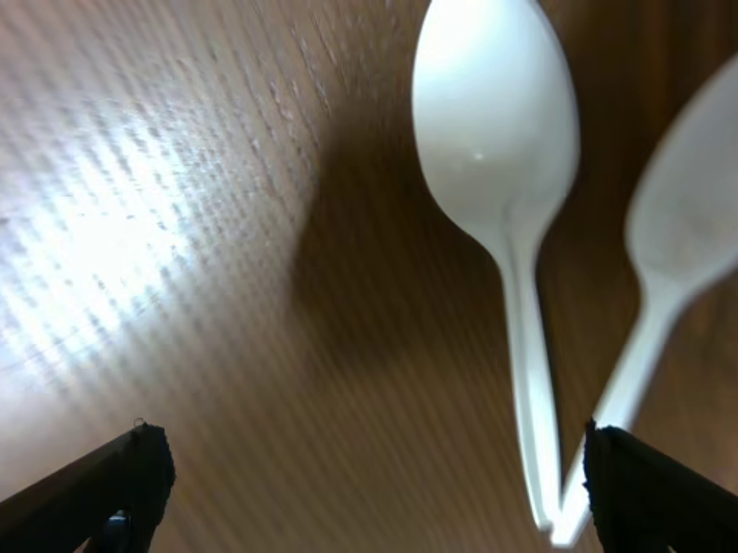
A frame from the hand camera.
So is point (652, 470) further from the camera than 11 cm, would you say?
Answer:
no
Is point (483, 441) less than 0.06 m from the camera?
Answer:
no
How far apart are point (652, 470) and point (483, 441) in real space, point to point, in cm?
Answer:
approx 8.6 cm
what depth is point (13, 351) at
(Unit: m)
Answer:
Maybe 0.138 m.
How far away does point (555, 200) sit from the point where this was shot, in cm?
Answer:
Close to 12.5 cm.
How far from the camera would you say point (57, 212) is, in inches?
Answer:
Looks like 4.8 in.
